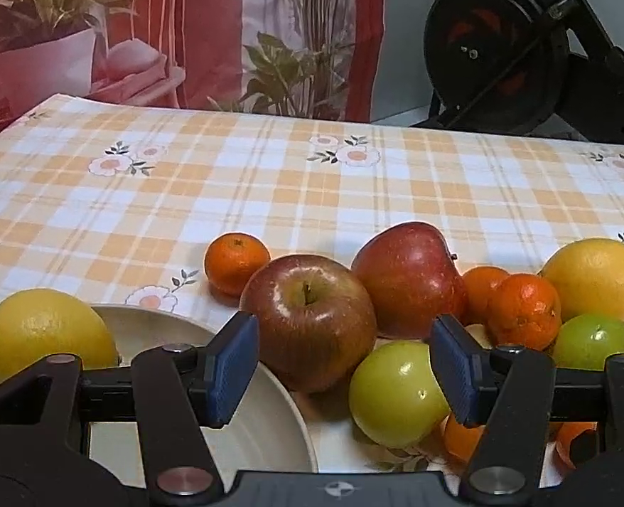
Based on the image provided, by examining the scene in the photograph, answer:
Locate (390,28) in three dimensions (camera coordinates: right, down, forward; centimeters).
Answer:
(22.9, -66.1, 146.1)

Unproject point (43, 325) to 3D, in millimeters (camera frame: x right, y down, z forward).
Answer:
(-117, 34, 211)

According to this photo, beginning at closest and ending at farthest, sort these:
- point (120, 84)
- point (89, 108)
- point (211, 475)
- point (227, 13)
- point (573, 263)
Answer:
point (211, 475) < point (573, 263) < point (89, 108) < point (120, 84) < point (227, 13)

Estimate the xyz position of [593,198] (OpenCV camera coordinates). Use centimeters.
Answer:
(24.0, -4.3, 40.9)

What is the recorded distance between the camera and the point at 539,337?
23.4cm

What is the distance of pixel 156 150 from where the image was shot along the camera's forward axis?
44.8 cm

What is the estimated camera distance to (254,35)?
0.796 meters

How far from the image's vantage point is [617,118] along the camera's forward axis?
1.096m

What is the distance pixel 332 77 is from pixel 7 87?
626mm

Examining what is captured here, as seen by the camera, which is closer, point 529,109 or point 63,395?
point 63,395

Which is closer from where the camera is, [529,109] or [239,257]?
[239,257]

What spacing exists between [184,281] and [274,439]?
13.3 centimetres

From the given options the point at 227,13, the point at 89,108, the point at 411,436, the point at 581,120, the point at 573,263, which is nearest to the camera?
the point at 411,436

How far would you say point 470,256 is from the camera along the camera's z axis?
344mm

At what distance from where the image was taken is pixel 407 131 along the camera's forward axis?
498 mm

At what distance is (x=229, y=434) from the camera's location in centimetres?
22.8

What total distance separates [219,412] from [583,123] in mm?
1377

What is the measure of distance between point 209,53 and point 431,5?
1.029m

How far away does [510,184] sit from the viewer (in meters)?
0.422

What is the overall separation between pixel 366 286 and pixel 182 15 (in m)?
0.580

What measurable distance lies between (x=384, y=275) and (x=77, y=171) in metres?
0.291

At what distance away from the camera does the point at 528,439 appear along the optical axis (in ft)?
0.231
